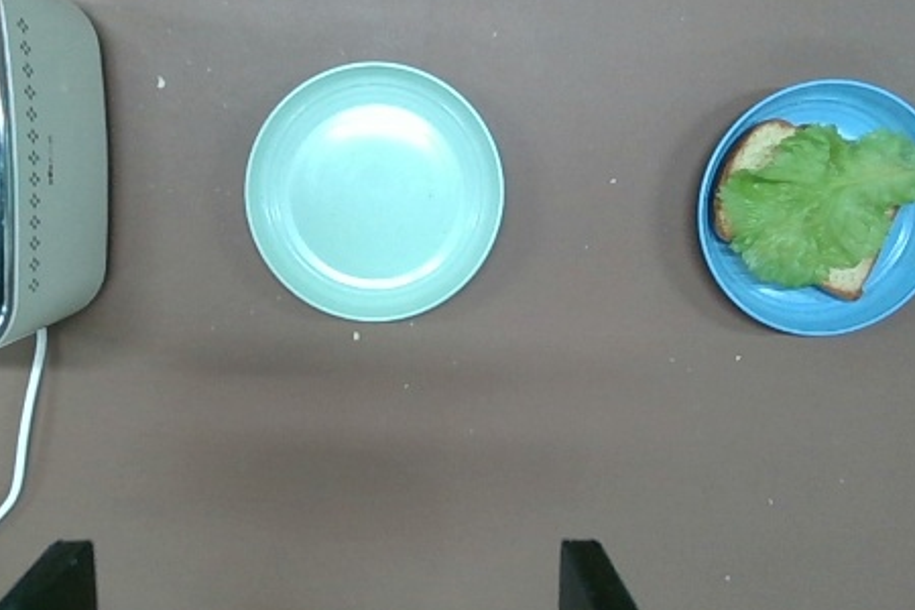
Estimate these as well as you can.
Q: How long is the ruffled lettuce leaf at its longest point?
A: 5.9 inches.
